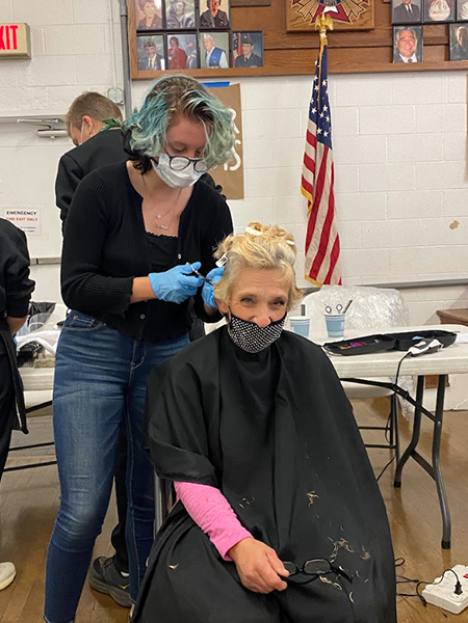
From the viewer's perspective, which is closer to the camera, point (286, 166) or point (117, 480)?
point (117, 480)

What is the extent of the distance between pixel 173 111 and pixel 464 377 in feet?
10.6

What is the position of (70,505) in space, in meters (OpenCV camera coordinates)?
(-0.38, 0.45, 1.58)

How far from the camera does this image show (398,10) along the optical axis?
414 cm

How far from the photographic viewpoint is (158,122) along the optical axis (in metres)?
1.55

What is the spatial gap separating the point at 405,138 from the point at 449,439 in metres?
1.88

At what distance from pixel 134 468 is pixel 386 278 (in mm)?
2982

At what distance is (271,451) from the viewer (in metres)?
1.55

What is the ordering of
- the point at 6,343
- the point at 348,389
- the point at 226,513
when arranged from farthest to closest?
the point at 348,389, the point at 6,343, the point at 226,513

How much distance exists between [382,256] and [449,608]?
2652 mm

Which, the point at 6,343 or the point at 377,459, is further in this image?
the point at 377,459

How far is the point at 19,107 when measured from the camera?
402 cm

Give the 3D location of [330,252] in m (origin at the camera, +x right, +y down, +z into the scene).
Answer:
(0.59, -0.36, 4.22)

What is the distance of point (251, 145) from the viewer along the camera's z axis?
4234 mm

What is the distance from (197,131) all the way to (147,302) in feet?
1.38

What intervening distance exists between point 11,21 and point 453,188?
9.42ft

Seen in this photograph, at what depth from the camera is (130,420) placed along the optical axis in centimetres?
174

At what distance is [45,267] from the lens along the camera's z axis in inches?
163

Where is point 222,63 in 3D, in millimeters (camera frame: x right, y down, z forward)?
(-72, -1497, 4121)

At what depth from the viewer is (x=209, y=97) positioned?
1.59 meters

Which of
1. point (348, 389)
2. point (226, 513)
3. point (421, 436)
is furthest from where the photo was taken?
point (421, 436)

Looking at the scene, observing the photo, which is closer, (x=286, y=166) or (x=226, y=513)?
(x=226, y=513)

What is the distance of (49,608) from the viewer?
1617 millimetres
